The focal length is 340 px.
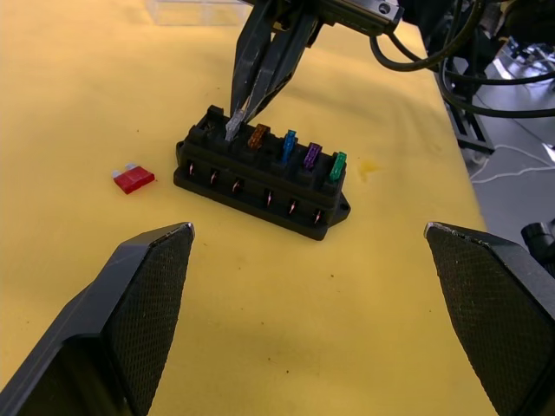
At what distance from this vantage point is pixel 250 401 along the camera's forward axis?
0.14 m

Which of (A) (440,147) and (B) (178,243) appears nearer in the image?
(B) (178,243)

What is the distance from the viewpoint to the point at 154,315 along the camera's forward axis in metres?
0.07

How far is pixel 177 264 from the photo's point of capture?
0.290ft

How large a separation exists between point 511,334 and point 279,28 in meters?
0.19

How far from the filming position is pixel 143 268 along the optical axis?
6.8 cm

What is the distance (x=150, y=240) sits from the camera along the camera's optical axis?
0.08 meters

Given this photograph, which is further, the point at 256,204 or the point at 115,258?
the point at 256,204

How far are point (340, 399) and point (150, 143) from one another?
0.19 m

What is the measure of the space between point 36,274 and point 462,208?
0.26 meters

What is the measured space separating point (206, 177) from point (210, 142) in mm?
21

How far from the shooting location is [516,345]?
0.211ft

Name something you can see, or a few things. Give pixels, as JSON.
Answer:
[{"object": "clear cover", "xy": [195, 11]}]

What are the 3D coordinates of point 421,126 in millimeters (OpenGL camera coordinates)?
(134, 69, -308)

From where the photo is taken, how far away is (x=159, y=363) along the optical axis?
7.5cm

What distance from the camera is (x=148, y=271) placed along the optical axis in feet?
0.23

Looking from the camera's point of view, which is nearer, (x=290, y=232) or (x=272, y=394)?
(x=272, y=394)

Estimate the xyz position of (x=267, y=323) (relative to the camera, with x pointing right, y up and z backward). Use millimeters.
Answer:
(-3, -57, -162)
